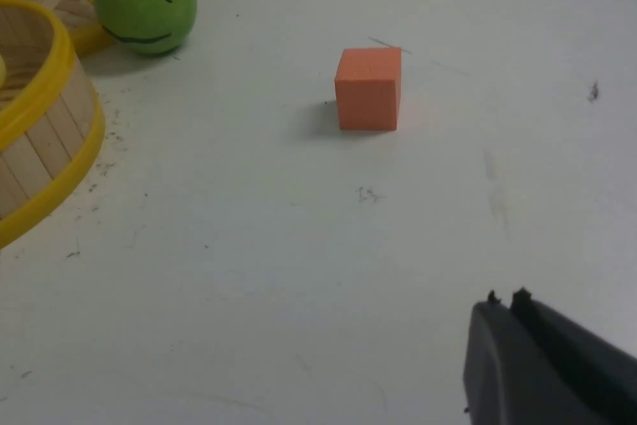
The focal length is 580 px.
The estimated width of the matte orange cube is 0.036 metres.
